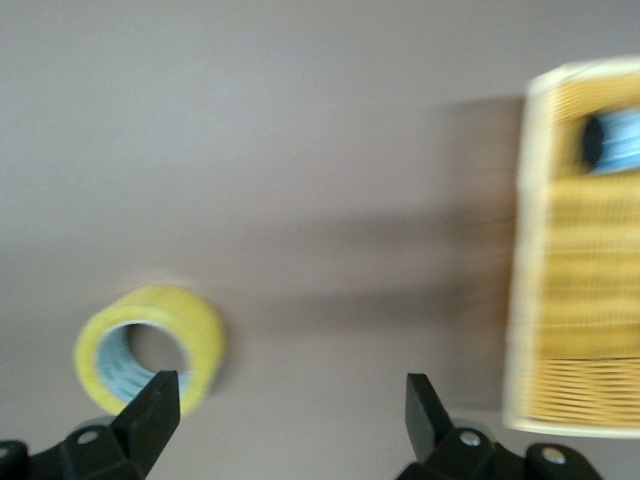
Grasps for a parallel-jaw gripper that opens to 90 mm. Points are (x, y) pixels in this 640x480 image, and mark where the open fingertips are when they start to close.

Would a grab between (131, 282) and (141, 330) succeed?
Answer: Yes

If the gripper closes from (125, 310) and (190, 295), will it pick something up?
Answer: No

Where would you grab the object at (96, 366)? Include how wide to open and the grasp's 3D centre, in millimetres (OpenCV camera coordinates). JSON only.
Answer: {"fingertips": [[100, 298], [138, 330]], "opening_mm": 41, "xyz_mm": [-170, 61, 322]}

